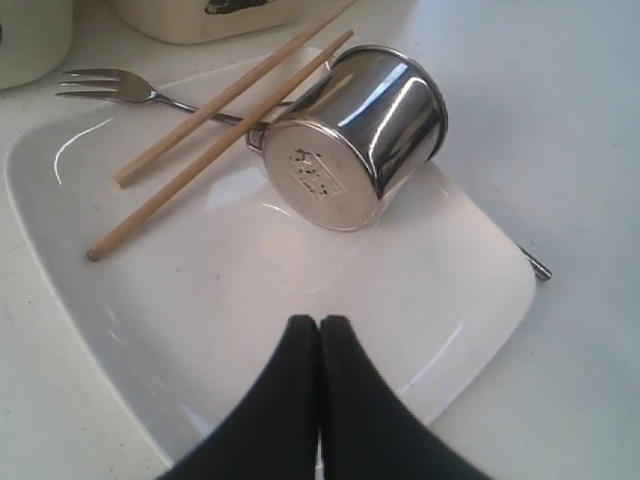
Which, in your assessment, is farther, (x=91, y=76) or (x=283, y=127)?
(x=91, y=76)

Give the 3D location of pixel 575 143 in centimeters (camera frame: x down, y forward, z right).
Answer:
(-8.0, 44.6, 21.0)

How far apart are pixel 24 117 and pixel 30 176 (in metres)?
0.04

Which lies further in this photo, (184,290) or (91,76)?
(91,76)

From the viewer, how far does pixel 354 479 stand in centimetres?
6.4

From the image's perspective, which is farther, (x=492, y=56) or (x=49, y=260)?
(x=492, y=56)

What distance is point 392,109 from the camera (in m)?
0.28

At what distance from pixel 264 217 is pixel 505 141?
0.711ft

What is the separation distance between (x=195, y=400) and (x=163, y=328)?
37mm

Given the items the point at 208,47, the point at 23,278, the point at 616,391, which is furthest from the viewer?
the point at 208,47

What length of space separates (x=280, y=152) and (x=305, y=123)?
0.101 ft

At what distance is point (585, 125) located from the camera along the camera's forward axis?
0.47 meters

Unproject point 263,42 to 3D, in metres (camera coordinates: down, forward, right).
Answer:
(-0.147, 0.393, -0.042)

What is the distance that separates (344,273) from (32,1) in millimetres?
212

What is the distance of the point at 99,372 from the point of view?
24.0 cm

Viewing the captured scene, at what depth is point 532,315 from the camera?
332mm

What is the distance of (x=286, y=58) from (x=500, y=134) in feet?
0.58

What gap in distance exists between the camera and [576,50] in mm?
535

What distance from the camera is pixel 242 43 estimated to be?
38.4 centimetres

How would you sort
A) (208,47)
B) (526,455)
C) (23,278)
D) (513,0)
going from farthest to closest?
1. (513,0)
2. (208,47)
3. (526,455)
4. (23,278)

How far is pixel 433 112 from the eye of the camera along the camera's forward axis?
0.29 metres

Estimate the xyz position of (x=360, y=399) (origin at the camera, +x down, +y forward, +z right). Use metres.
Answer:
(0.024, 0.084, 0.006)

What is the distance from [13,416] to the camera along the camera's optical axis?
0.726ft
